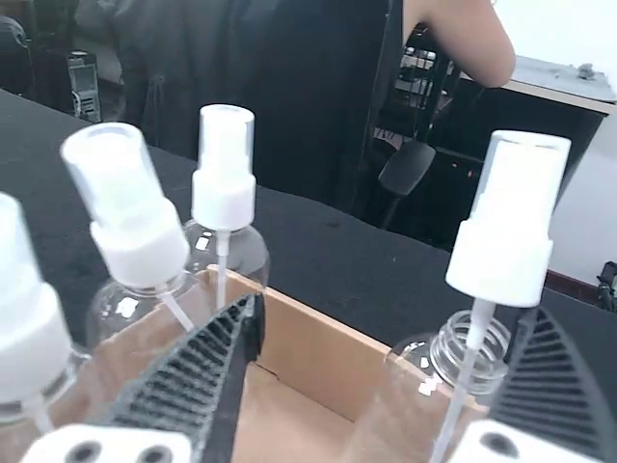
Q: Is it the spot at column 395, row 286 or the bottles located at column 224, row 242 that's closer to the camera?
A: That's the bottles located at column 224, row 242.
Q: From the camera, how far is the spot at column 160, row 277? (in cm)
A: Close to 12.6 centimeters.
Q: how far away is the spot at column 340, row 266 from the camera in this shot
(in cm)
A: Approximately 30.6 centimeters.
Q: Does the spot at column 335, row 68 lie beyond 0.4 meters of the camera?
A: yep
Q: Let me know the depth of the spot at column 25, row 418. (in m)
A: Roughly 0.099 meters from the viewpoint.
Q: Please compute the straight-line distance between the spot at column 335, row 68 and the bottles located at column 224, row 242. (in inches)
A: Roughly 14.5 inches.
